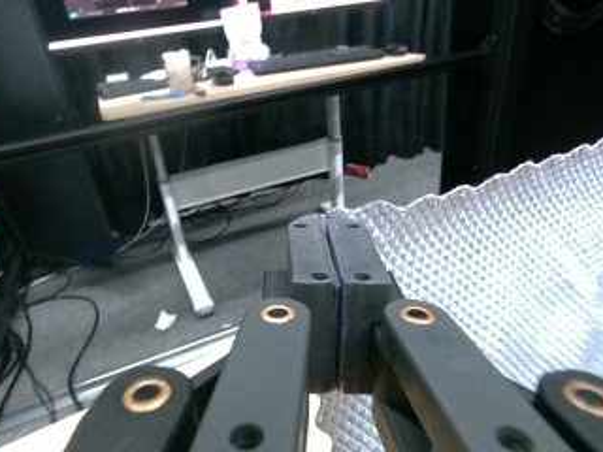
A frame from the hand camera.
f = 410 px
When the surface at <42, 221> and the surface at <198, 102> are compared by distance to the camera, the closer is the surface at <198, 102>.
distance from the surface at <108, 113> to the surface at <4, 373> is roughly 0.9 meters
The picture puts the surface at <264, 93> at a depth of 1.0 meters.
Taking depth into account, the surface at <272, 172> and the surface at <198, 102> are 0.7 meters apart.
